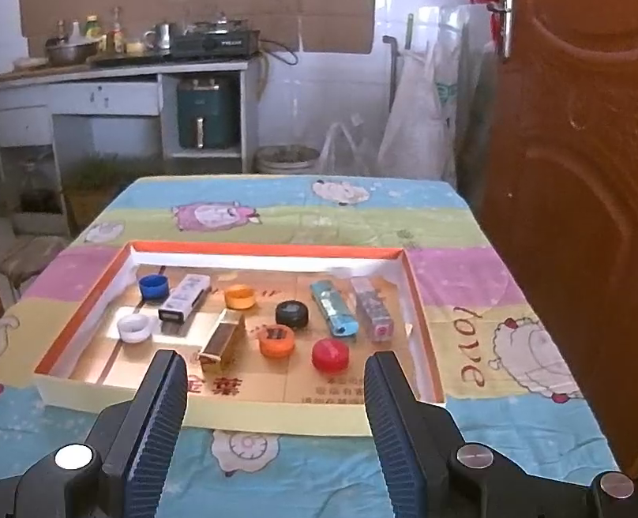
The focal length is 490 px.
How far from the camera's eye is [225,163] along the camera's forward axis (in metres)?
1.94

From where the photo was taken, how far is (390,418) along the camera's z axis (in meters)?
0.10

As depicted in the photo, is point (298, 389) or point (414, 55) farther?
point (414, 55)

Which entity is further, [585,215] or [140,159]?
[140,159]

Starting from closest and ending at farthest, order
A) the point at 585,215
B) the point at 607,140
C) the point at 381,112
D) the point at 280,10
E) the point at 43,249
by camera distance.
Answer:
the point at 607,140
the point at 585,215
the point at 43,249
the point at 280,10
the point at 381,112

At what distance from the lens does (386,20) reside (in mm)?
2048

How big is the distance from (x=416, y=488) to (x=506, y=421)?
0.990 ft

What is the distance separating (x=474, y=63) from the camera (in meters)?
1.64

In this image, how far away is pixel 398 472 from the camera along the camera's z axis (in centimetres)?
8.6

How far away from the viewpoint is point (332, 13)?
6.658 ft

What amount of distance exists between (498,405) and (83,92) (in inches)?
73.63

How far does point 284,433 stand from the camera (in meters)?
0.32

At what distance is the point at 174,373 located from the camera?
109mm

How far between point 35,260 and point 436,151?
52.06 inches

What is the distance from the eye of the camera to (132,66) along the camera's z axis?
1.64 meters

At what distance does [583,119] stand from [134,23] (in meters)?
2.06

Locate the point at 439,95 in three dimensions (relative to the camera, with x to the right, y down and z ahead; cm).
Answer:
(40.5, -53.5, 151.6)

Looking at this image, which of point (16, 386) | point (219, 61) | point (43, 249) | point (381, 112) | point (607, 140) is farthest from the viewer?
point (381, 112)

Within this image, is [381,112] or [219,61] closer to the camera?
[219,61]

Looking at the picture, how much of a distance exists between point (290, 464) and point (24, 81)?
6.497 feet

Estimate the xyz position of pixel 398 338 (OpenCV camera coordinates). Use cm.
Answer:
(7.0, 7.0, 42.2)

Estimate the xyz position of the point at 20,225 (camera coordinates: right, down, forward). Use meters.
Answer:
(-1.410, -0.148, 2.004)

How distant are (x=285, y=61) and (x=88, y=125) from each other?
0.96m
